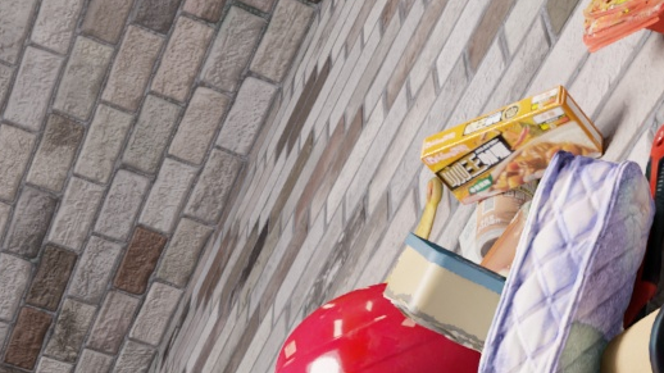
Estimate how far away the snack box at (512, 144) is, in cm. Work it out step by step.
Edges: (438, 177), (589, 119)
Actual span ≈ 14.7 cm
Span in the image = √((589 − 438)² + (177 − 119)²) = 162 px
Focal length ≈ 1180 px
Distance from the camera = focal length × actual span / span in the image = 1180 × 14.7 / 162 = 107.1 cm
